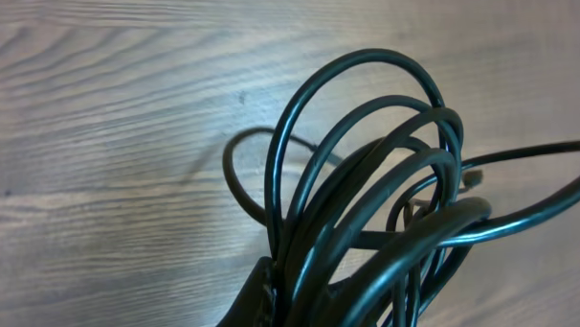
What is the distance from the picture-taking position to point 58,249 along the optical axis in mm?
227

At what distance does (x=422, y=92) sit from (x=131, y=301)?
12.81 inches

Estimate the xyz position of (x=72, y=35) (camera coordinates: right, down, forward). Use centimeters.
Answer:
(-16.6, -9.7, 23.5)

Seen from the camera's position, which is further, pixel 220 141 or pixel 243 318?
pixel 220 141

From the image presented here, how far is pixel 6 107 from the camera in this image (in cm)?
22.2

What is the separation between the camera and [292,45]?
0.282 meters

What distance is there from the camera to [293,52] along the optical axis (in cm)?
28.2

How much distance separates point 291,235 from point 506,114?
1.194 feet

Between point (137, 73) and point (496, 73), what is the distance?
369 millimetres

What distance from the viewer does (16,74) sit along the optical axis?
225 mm

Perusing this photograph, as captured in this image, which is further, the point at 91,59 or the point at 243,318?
the point at 91,59

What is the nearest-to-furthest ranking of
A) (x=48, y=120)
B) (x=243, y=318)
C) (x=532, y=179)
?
1. (x=243, y=318)
2. (x=48, y=120)
3. (x=532, y=179)

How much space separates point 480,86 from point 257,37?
0.249 m

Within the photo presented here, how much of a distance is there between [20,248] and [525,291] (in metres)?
0.483

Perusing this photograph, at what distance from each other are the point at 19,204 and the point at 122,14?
16.1cm

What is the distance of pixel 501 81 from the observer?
1.141 ft

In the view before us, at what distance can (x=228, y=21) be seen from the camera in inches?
10.53

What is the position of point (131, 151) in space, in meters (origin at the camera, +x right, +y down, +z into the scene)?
(-0.124, -0.010, 0.243)

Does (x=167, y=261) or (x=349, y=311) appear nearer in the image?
(x=349, y=311)

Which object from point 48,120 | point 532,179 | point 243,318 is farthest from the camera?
point 532,179

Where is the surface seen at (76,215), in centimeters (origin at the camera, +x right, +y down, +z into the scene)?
(-16.0, 3.9, 23.1)

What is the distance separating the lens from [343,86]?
29.4cm

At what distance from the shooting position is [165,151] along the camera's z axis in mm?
249
